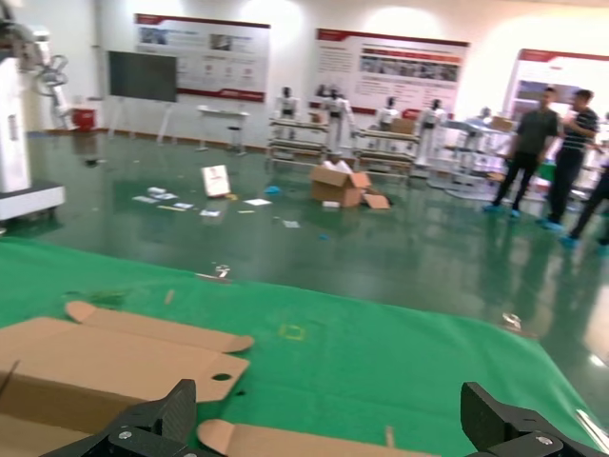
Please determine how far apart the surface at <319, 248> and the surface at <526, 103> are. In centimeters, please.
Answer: About 439.8 cm.
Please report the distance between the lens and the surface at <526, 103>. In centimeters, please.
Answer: About 544.2 cm.
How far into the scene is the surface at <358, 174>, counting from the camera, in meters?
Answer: About 4.367 m.
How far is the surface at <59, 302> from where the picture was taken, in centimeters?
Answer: About 61.9 cm.
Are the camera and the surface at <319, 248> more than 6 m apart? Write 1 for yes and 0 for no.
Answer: 0
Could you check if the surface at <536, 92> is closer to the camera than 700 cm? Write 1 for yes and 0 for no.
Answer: 1
